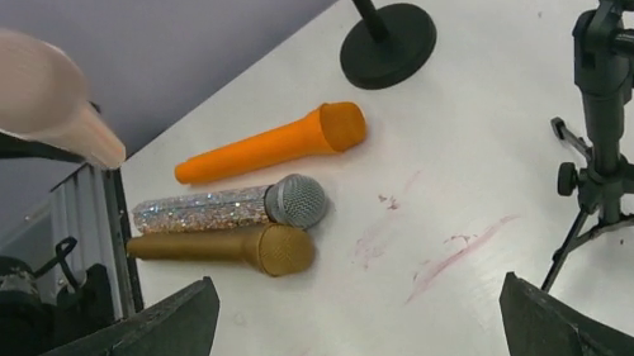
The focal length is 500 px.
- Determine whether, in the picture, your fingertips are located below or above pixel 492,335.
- In the picture, the fingertips are above pixel 492,335.
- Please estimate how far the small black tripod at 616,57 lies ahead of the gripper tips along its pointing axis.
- 10.6 centimetres.
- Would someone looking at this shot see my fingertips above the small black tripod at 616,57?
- No.
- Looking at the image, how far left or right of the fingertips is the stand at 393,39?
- 2.5 centimetres to the right, approximately.
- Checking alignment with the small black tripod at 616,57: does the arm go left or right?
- I'd say right.
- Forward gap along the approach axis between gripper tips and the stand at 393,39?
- Around 40.9 centimetres forward.
